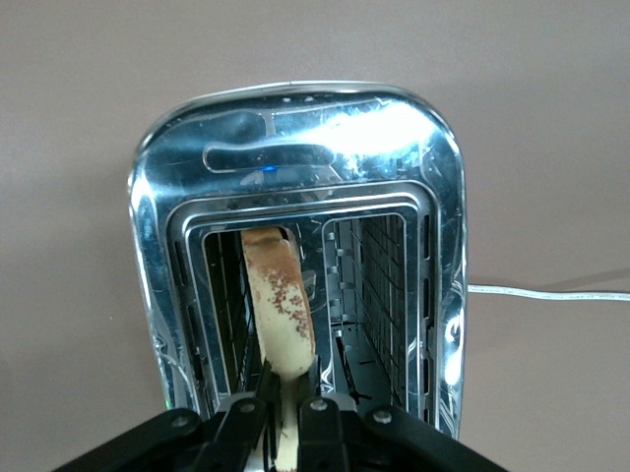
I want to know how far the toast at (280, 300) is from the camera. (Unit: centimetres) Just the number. 14.2
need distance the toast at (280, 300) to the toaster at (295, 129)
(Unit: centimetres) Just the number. 7.0
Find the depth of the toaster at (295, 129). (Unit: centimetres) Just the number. 15.7
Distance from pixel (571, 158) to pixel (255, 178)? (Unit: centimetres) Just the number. 34.0
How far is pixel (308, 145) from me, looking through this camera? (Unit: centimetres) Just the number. 15.8
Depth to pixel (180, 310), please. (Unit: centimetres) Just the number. 17.3
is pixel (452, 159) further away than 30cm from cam No.
